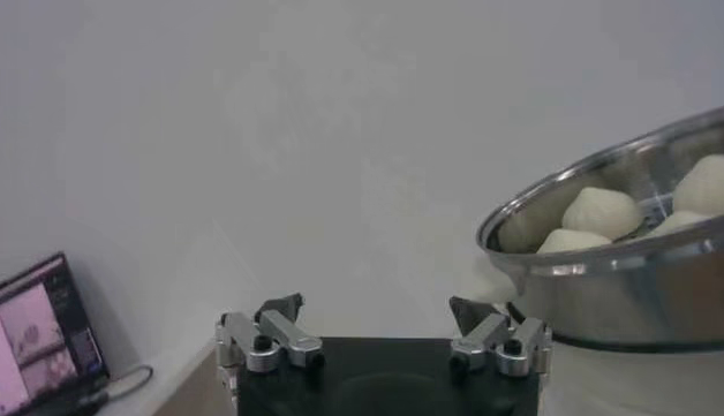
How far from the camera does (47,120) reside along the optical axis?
2.221 ft

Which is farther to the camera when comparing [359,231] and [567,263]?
[359,231]

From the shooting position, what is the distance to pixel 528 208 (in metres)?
0.433

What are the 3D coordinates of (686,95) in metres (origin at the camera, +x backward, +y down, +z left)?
(-0.575, -0.173, -0.498)

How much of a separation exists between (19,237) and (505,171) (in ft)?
2.923

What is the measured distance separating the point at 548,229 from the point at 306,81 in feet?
1.438

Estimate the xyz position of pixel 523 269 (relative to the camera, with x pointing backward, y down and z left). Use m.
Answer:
(-0.285, 0.046, -0.122)

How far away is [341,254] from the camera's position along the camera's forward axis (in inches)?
26.27

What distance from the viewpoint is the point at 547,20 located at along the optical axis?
0.584 m

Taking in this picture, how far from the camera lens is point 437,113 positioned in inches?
24.46

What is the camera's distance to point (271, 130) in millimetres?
650

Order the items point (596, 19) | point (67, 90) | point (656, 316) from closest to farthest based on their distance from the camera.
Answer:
point (656, 316), point (596, 19), point (67, 90)

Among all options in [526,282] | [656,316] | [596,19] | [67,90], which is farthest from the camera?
[67,90]

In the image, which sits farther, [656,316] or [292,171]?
[292,171]

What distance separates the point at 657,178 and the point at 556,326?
10.04 inches

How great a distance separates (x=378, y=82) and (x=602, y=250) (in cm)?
47.2

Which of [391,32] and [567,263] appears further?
[391,32]

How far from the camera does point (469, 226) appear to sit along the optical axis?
641mm

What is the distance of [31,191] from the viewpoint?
0.694 meters

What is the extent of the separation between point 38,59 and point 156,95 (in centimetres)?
22.3

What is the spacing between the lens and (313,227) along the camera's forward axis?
2.183 feet

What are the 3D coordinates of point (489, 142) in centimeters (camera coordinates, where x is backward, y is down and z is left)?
(-61.8, -10.7, -20.8)

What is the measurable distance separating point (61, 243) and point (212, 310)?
0.310 meters
